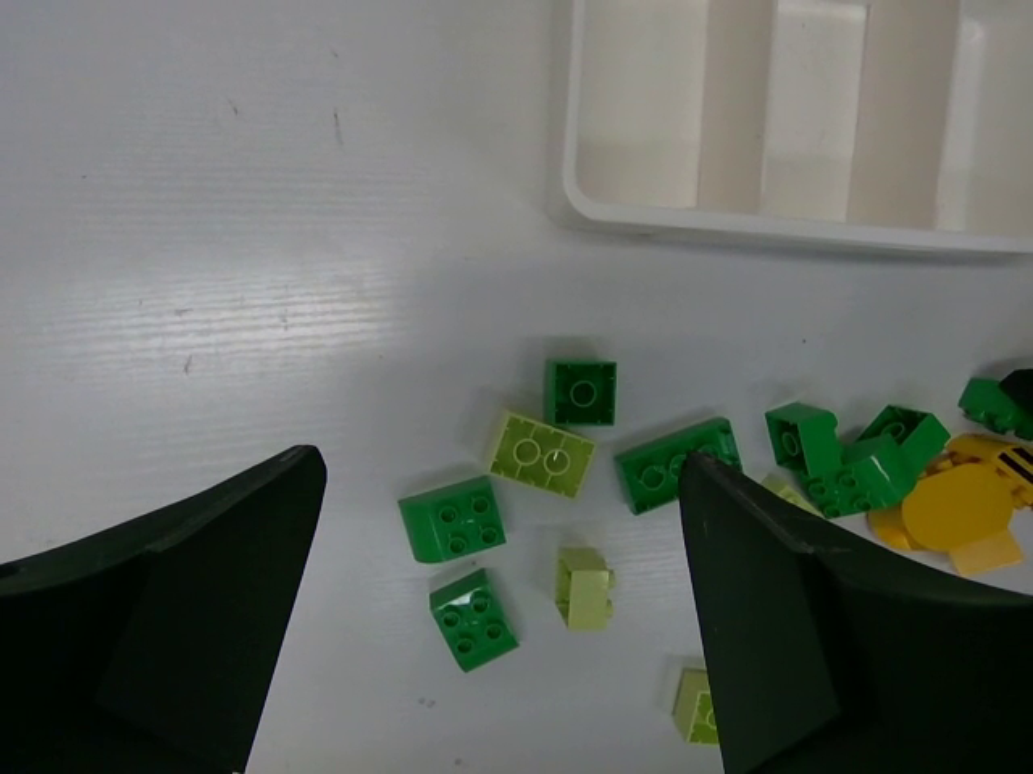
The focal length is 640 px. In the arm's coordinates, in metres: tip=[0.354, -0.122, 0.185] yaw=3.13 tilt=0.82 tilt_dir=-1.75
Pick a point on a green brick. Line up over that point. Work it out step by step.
Green brick: at (454, 523)
Spot straight below the gripper: (445, 399)
Error right in the picture ≈ 0.003 m
Error up in the picture ≈ -0.058 m
Picture right, in the arm's axes = (cos(yaw), sin(yaw)) = (cos(3.13), sin(3.13)) = (-1.000, 0.012)
Picture up, in the arm's axes = (-sin(yaw), cos(yaw)) = (-0.012, -1.000)
Move = error right * picture right + error up * picture up = 0.003 * (-1.000, 0.012) + (-0.058) * (-0.012, -1.000) = (-0.002, 0.058) m
Goal = tip + move = (0.354, -0.122) + (-0.002, 0.058) = (0.352, -0.064) m
Length of the move = sqrt((-0.002)^2 + 0.058^2) = 0.058 m
Lined up before the move (within 0.02 m)? 0.058 >= 0.02, so no
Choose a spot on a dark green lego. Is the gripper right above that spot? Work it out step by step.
Dark green lego: at (578, 386)
Spot straight below the gripper: (445, 399)
Error right in the picture ≈ 0.063 m
Error up in the picture ≈ 0.008 m
Picture right, in the arm's axes = (cos(yaw), sin(yaw)) = (cos(3.13), sin(3.13)) = (-1.000, 0.012)
Picture up, in the arm's axes = (-sin(yaw), cos(yaw)) = (-0.012, -1.000)
Move = error right * picture right + error up * picture up = 0.063 * (-1.000, 0.012) + 0.008 * (-0.012, -1.000) = (-0.063, -0.007) m
Goal = tip + move = (0.354, -0.122) + (-0.063, -0.007) = (0.291, -0.129) m
Length of the move = sqrt((-0.063)^2 + (-0.007)^2) = 0.063 m
Lined up (within 0.02 m)? 0.063 >= 0.02, so no
